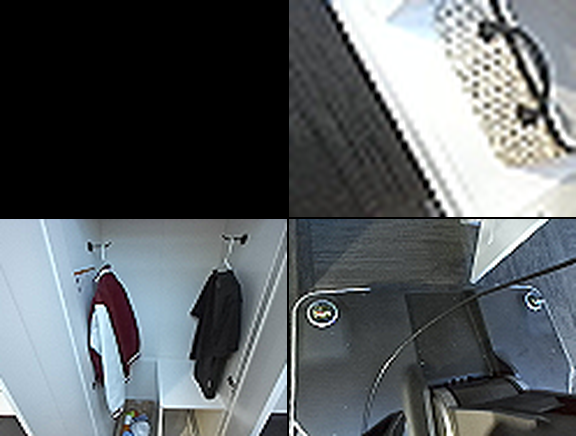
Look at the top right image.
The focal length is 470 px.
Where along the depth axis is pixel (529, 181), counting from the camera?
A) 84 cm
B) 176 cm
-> A)
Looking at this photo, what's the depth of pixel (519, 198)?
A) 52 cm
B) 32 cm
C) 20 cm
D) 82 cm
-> D)
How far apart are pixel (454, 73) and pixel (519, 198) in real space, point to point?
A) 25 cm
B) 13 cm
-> A)
